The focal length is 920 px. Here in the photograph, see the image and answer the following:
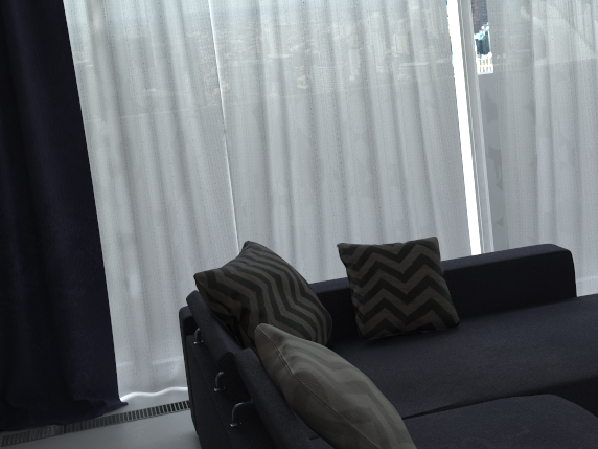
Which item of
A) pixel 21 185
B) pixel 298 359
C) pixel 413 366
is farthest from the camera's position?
pixel 21 185

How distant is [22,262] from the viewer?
3932mm

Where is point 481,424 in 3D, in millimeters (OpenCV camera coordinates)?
(523, 569, 2688)

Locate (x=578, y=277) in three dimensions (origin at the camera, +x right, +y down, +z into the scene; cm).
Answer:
(137, 26, 452)

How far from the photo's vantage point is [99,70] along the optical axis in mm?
3963

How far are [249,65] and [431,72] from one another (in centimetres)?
86

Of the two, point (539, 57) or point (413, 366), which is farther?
point (539, 57)

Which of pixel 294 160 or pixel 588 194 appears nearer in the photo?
pixel 294 160

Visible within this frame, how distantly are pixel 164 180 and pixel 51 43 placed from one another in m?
0.75

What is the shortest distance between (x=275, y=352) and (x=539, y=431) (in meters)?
0.78

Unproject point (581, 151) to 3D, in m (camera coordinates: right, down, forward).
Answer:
(1.37, -0.36, 4.44)

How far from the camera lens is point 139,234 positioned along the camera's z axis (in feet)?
13.3

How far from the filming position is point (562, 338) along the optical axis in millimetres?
3279

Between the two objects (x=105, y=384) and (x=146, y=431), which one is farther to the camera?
(x=105, y=384)

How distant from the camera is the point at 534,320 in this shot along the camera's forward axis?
3526 mm

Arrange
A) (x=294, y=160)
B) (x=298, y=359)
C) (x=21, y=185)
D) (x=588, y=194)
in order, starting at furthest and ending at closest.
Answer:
1. (x=588, y=194)
2. (x=294, y=160)
3. (x=21, y=185)
4. (x=298, y=359)

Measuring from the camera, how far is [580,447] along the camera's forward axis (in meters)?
2.48

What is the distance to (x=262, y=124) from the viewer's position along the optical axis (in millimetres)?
4067

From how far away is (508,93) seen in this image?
171 inches

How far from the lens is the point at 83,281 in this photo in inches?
157

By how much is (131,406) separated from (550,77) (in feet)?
8.02

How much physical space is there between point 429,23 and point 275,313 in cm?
178

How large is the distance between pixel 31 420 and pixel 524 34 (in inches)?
109
